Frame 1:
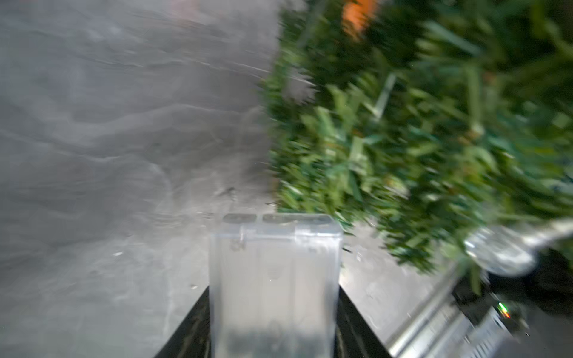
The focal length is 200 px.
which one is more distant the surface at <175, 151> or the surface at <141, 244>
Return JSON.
{"estimate": "surface at <175, 151>"}
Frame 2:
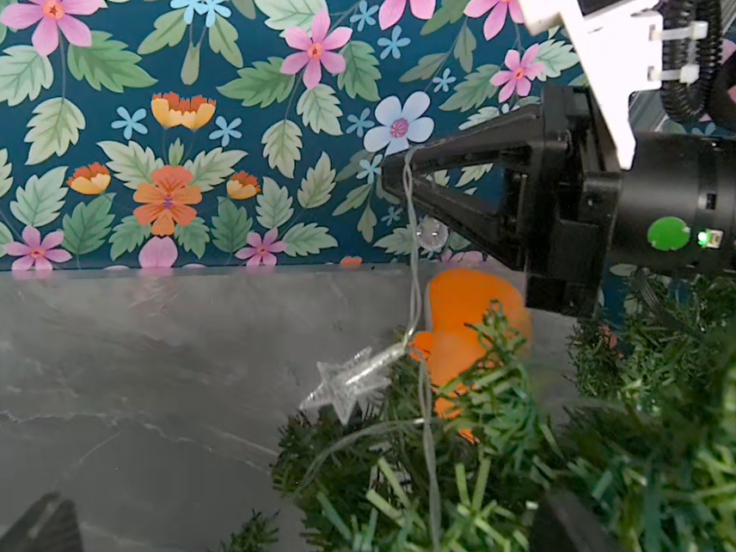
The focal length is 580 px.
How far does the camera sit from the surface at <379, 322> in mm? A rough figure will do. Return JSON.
{"estimate_mm": 696}
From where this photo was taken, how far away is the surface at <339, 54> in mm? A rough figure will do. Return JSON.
{"estimate_mm": 546}
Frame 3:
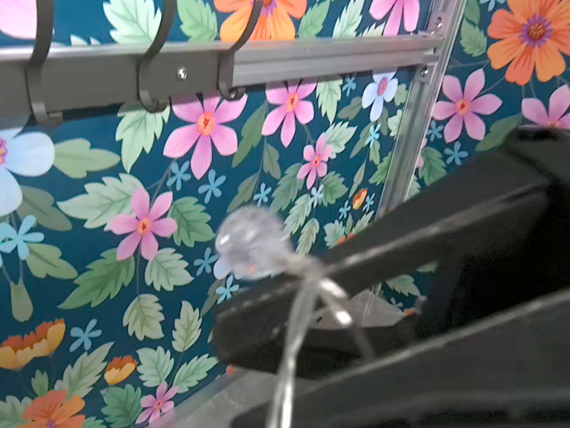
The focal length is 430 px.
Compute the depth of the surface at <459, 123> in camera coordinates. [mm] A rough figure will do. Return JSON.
{"estimate_mm": 679}
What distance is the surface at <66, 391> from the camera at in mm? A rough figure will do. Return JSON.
{"estimate_mm": 403}
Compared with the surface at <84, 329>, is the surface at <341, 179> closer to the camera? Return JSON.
{"estimate": false}
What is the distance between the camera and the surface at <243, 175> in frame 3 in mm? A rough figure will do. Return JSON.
{"estimate_mm": 475}
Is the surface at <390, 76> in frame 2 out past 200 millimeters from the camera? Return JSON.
{"estimate": true}
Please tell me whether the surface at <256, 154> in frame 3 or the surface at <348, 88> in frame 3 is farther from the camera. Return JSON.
{"estimate": "surface at <348, 88> in frame 3"}
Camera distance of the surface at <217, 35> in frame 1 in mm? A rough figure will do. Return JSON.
{"estimate_mm": 391}
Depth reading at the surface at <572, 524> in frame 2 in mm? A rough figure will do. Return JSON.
{"estimate_mm": 96}
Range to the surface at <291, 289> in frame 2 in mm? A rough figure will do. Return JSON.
{"estimate_mm": 677}
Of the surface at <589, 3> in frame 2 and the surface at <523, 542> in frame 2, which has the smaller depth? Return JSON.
{"estimate": "surface at <523, 542> in frame 2"}
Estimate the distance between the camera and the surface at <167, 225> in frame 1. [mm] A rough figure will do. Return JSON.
{"estimate_mm": 281}
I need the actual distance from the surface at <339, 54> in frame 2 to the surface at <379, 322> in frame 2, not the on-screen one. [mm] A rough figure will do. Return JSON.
{"estimate_mm": 296}
